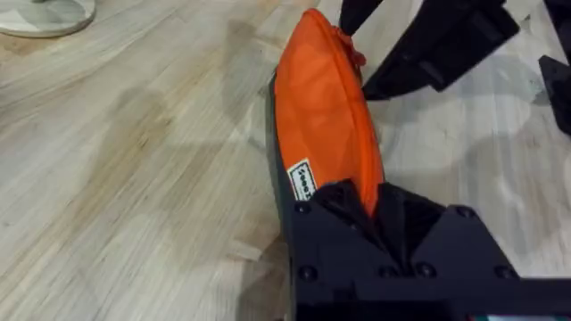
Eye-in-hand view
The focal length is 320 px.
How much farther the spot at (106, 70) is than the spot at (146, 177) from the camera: 0.051 meters.
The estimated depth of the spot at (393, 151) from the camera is 0.340 meters.
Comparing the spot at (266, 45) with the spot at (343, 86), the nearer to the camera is the spot at (343, 86).
